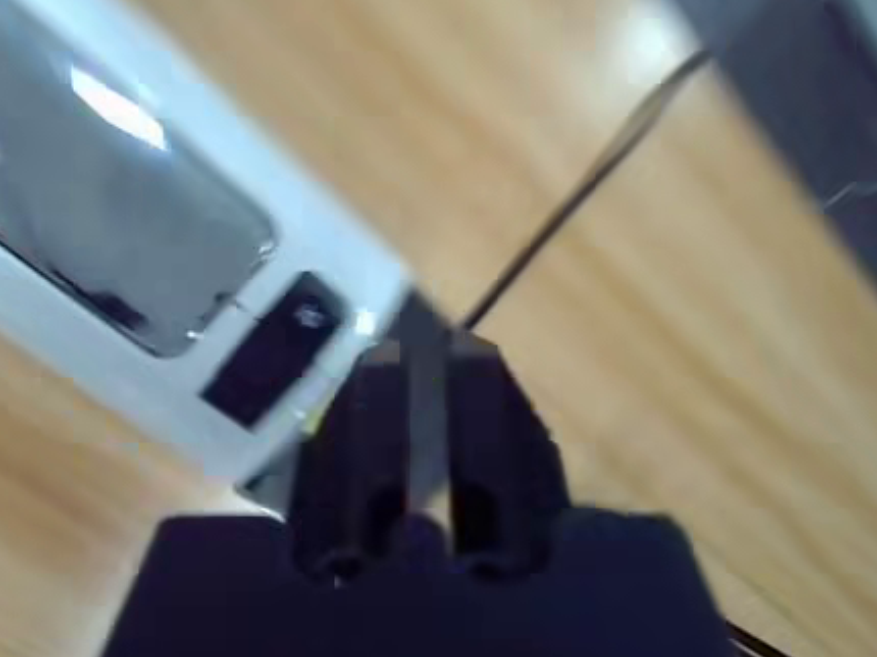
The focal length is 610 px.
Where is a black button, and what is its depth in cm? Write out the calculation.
Pixel: (292, 333)
Edge pixels: (228, 415), (329, 290)
Apparent size = √((329 − 228)² + (415 − 290)²) = 161 px
Actual size ≈ 4.6 cm
Distance = focal length × actual size / apparent size = 610 × 4.6 / 161 = 17.4 cm
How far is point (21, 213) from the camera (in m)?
0.15
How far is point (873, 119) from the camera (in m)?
1.44
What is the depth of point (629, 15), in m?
0.43
